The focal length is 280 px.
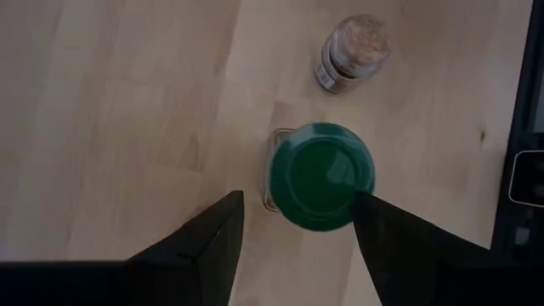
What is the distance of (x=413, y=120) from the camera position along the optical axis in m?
0.244

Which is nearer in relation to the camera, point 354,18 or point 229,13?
point 354,18

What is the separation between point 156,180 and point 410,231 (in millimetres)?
196

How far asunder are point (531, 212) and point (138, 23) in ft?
1.136

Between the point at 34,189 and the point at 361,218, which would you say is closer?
the point at 361,218

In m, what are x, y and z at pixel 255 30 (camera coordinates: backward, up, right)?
(-0.229, 0.105, -0.015)

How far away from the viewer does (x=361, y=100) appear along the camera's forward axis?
0.783 feet

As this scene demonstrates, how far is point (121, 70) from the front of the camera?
21.7 cm

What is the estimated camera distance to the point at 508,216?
234mm

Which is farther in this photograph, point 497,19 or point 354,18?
point 497,19

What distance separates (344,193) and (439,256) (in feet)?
0.172

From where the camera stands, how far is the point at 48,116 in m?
0.210

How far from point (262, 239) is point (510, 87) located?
0.879 feet

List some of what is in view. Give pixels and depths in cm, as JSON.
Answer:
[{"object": "green-lidded oregano jar", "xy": [321, 177], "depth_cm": 11.1}]

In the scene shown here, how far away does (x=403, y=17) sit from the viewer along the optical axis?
0.802 ft

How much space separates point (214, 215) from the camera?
0.081 metres

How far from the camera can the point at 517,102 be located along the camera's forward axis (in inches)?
9.99

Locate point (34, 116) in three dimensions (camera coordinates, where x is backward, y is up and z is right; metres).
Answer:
(-0.209, 0.031, -0.184)
